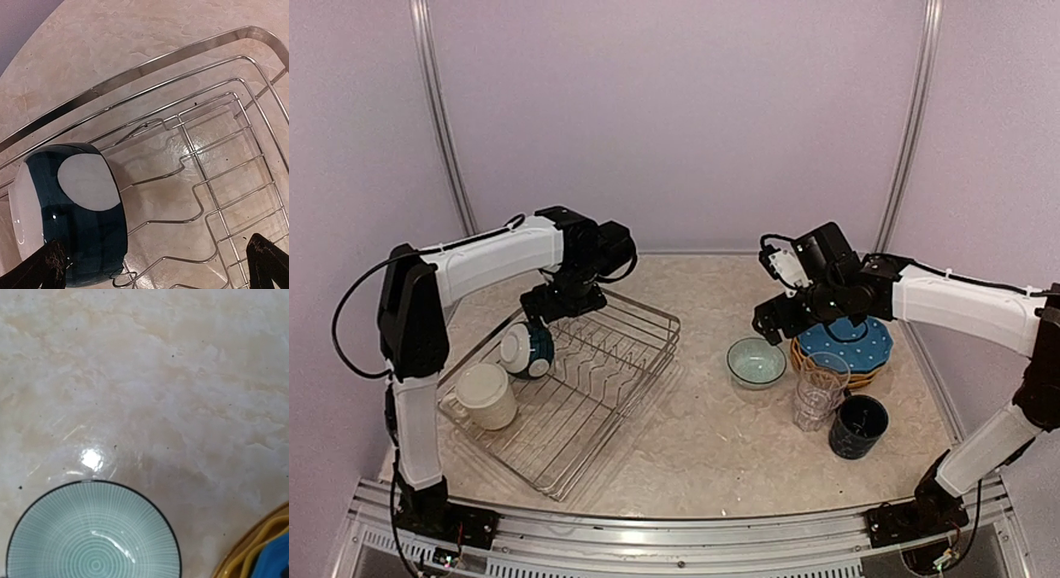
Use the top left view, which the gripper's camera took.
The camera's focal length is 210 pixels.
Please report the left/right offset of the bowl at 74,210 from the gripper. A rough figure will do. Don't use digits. four centimetres to the left
